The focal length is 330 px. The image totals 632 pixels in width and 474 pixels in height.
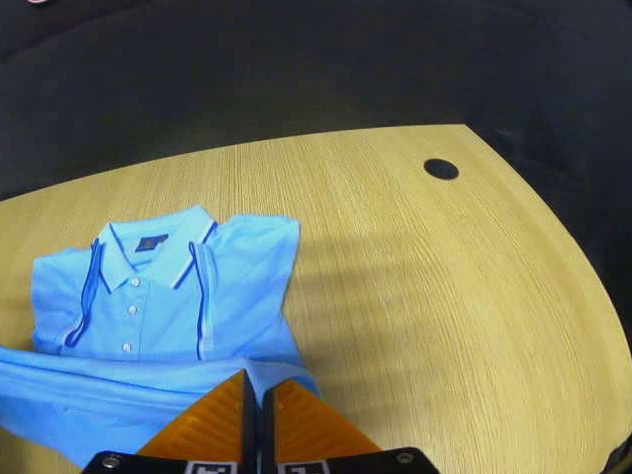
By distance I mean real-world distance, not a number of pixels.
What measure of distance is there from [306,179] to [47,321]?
1.278 ft

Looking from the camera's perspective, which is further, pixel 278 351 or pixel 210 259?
pixel 210 259

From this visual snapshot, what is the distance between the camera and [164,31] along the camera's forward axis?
28.9 centimetres

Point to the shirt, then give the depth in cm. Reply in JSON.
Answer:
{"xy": [160, 300], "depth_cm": 28.9}

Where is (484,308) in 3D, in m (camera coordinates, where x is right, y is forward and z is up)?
(0.174, 0.285, -0.079)

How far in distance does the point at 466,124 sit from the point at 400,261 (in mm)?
402

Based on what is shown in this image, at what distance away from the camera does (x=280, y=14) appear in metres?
0.309

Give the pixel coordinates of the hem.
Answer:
(91, 382)

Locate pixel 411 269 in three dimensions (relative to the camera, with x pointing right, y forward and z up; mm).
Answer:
(101, 322, -38)

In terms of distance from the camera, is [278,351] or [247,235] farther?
[247,235]

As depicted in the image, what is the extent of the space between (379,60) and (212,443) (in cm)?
50.4

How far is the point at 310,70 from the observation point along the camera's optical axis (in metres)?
0.398

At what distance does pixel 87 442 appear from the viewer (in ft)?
0.503

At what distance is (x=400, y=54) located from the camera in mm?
391

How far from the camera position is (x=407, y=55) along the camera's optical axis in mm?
393

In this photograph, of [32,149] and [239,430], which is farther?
[32,149]

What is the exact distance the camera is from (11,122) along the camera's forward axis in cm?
30.4

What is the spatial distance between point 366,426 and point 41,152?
0.636 meters

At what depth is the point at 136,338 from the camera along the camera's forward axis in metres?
0.256
